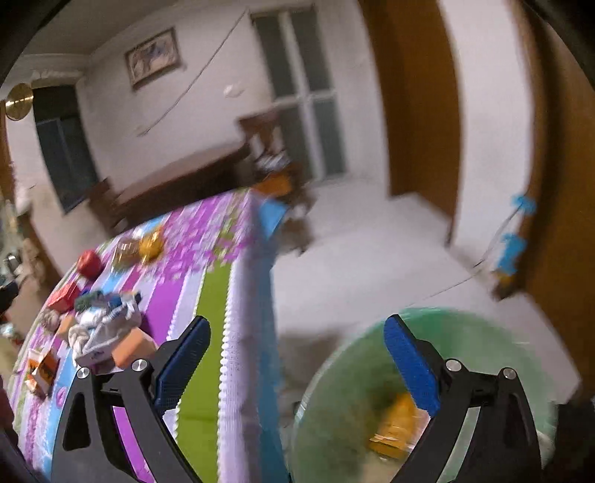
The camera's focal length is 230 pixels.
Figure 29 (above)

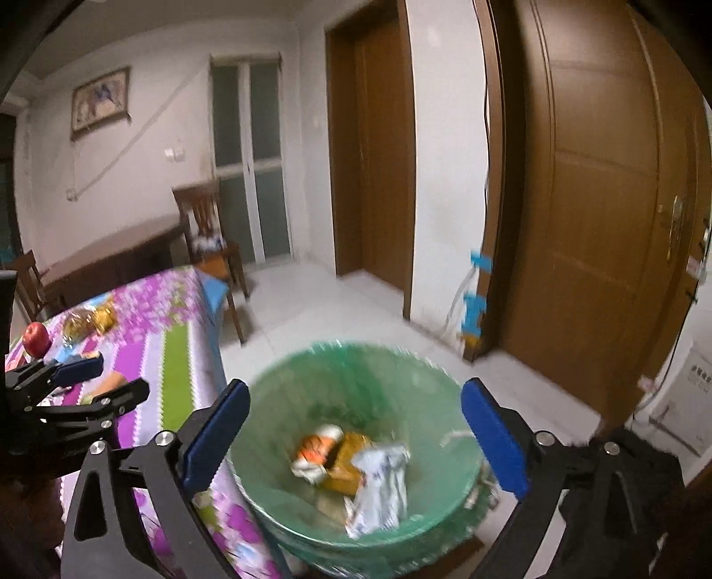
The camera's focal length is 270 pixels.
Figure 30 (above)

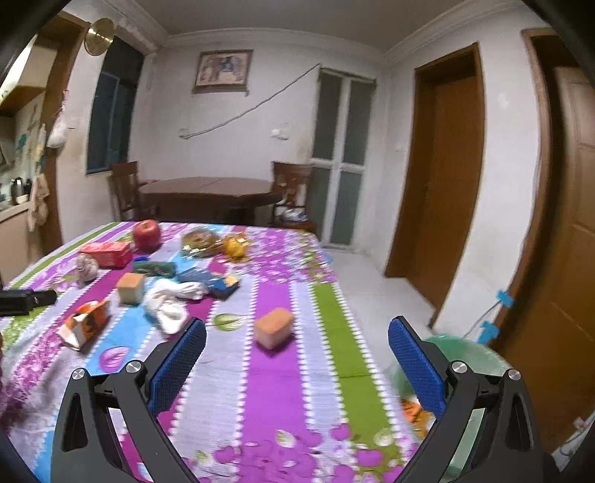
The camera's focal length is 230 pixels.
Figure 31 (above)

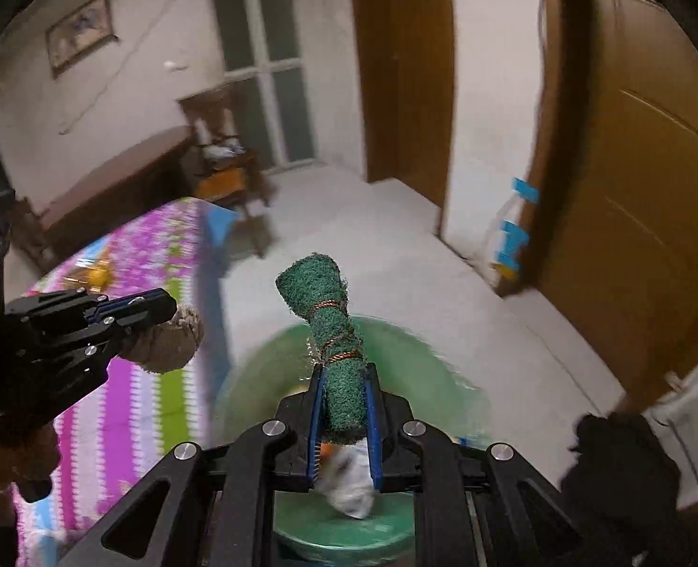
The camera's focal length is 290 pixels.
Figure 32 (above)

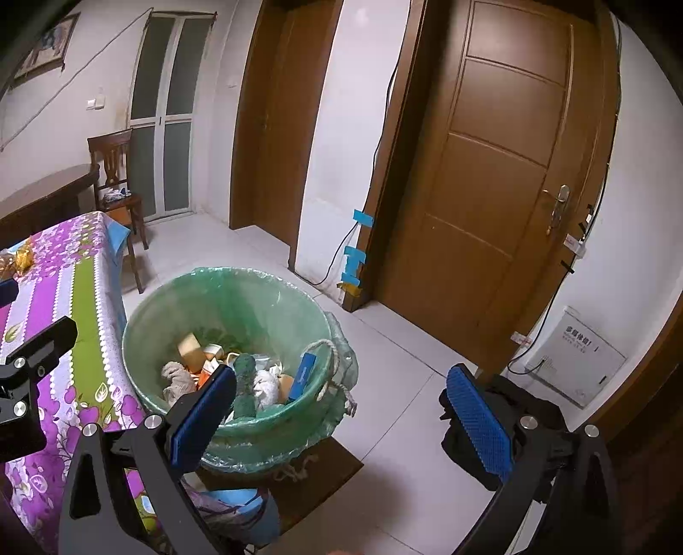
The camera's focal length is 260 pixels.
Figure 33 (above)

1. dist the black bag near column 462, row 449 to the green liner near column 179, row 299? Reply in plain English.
They're about 1.03m apart.
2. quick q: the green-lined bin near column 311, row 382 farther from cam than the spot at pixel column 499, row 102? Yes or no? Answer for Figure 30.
No
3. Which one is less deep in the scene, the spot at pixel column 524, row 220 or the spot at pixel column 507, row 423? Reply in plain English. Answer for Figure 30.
It looks like the spot at pixel column 507, row 423 is nearer.
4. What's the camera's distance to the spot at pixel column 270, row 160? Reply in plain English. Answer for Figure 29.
Looks like 1.96m.
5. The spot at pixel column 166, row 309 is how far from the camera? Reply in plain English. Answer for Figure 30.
0.42m, roughly.
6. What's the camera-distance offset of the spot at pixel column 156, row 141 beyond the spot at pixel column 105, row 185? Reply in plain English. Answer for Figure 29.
The spot at pixel column 156, row 141 is 0.29m farther back.
